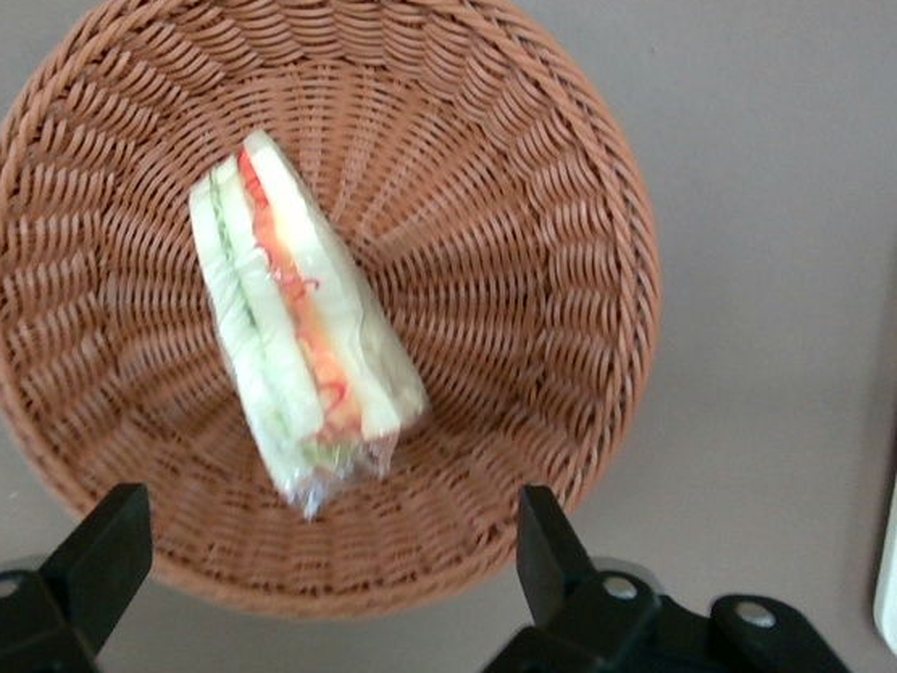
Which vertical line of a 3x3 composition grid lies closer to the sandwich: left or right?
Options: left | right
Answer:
left
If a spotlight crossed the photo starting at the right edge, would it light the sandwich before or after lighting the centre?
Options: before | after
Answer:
after
